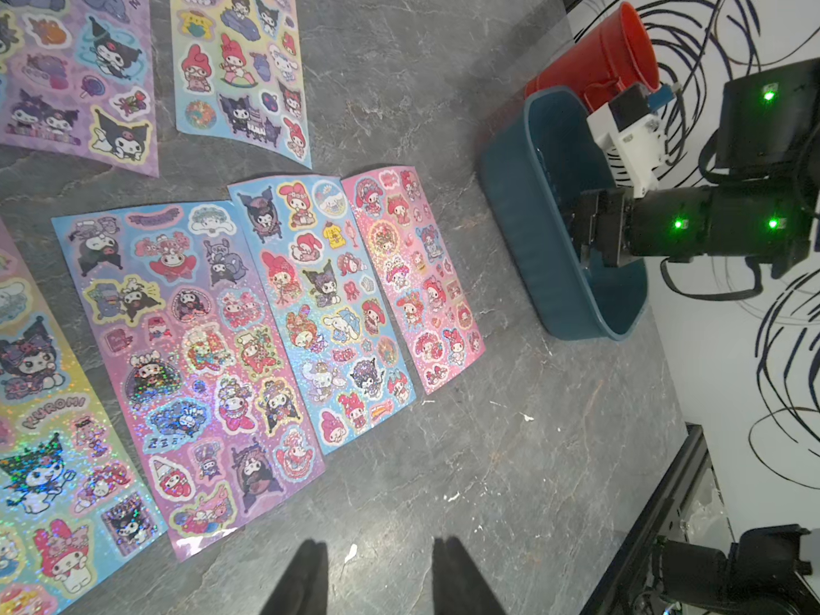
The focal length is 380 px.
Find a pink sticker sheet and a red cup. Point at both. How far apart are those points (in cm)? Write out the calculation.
Pink sticker sheet: at (395, 220), depth ≈ 30.3 cm
Red cup: at (608, 62), depth ≈ 40.4 cm
Offset across the image ≈ 30.2 cm
Depth offset = 40.4 − 30.3 = 10.1 cm
Straight-line distance = √(offset across the image² + depth offset²) = √(30.2² + 10.1²) = 31.8 cm
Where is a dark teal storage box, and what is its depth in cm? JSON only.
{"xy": [590, 302], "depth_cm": 35.8}
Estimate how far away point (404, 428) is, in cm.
28.4
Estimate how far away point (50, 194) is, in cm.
18.1
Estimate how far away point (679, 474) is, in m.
0.56
